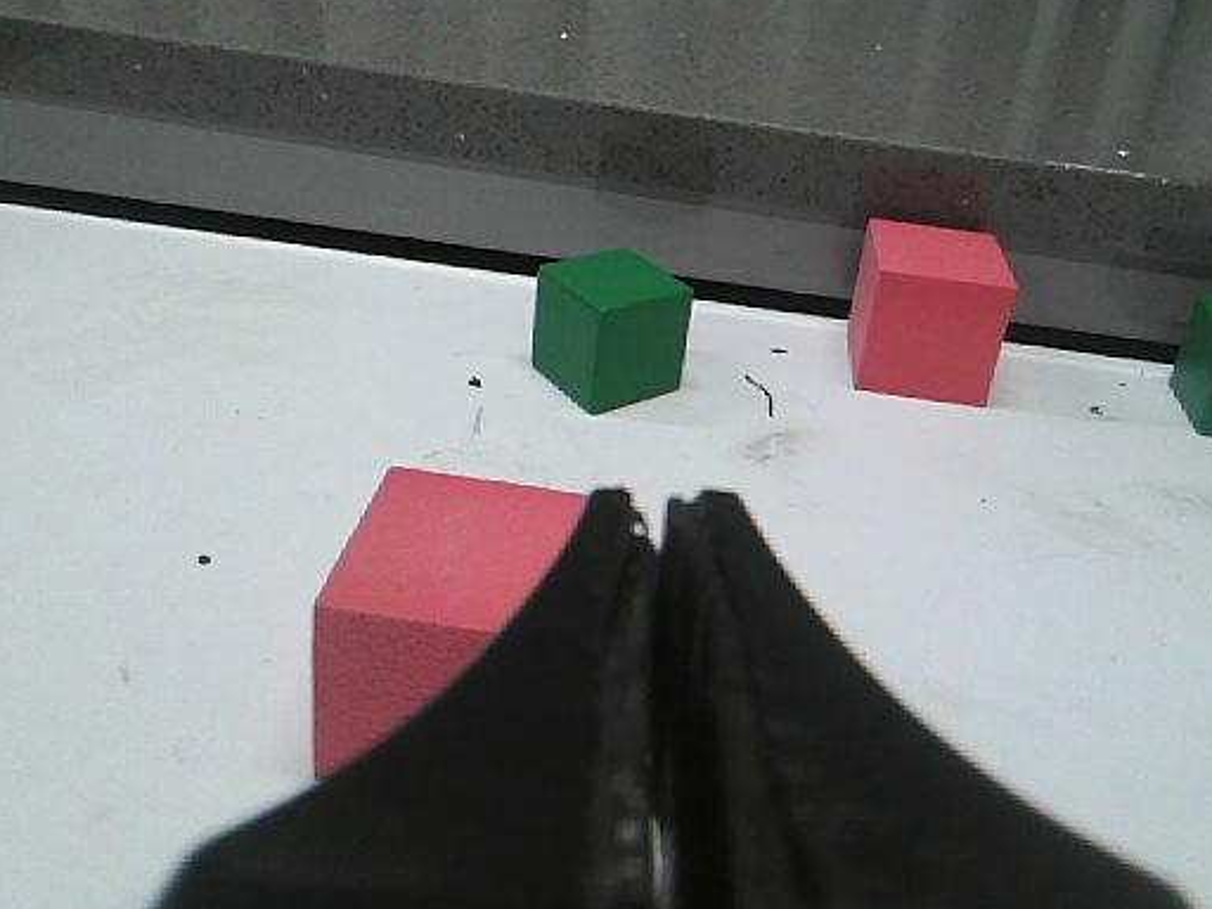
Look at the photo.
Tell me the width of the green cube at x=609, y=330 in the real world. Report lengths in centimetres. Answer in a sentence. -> A grasp on the green cube at x=609, y=330 requires a jaw opening of about 6.4 cm.
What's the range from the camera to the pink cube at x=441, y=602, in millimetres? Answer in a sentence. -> The pink cube at x=441, y=602 lies at roughly 283 mm from the camera.
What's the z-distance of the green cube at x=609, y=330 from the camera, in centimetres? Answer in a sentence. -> The distance from the camera to the green cube at x=609, y=330 is 46.3 cm.
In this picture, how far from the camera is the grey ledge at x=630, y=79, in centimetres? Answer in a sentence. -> The grey ledge at x=630, y=79 has a depth from the camera of 58.6 cm.
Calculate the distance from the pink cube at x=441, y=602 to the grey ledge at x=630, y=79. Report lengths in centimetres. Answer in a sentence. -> A straight line from the pink cube at x=441, y=602 to the grey ledge at x=630, y=79 would be 35.8 cm long.
